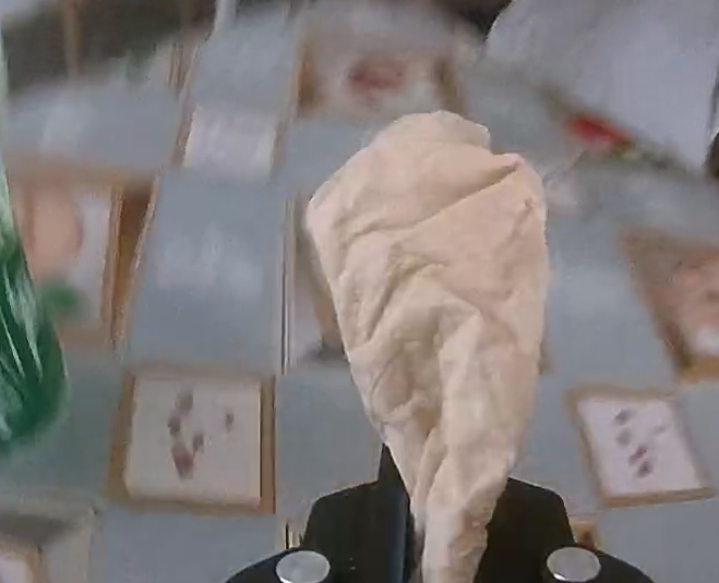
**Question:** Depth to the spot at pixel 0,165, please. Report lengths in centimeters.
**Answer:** About 18.0 cm.

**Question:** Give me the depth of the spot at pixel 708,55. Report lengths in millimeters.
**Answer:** 1125 mm or so.

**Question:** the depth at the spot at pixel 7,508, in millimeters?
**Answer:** The camera is 233 mm from the spot at pixel 7,508.

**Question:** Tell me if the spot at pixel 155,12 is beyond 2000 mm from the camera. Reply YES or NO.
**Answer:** NO

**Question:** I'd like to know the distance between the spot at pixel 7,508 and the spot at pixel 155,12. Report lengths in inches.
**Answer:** Just about 60.9 in.

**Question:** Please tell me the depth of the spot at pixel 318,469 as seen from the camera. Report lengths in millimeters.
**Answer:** I'd estimate 273 mm.

